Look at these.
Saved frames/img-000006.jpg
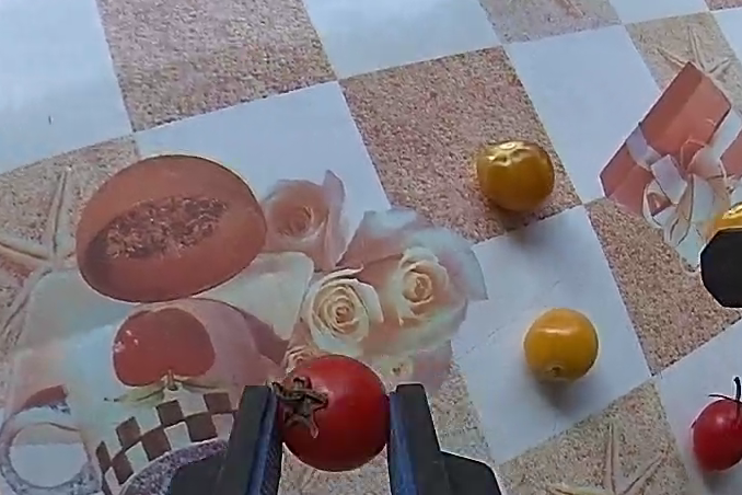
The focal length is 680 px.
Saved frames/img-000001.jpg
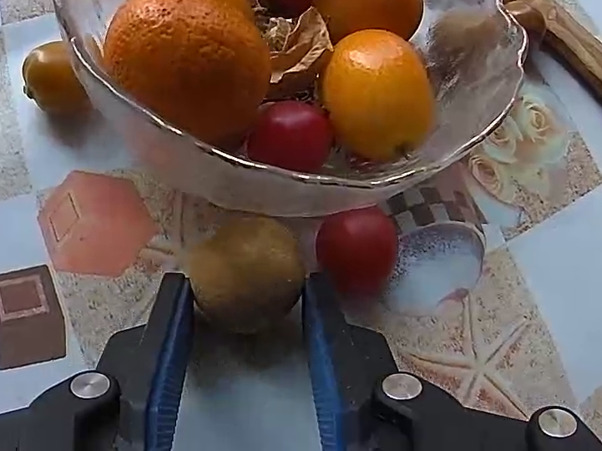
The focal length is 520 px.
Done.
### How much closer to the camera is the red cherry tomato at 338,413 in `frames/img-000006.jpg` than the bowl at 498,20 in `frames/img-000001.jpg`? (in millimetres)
23 mm

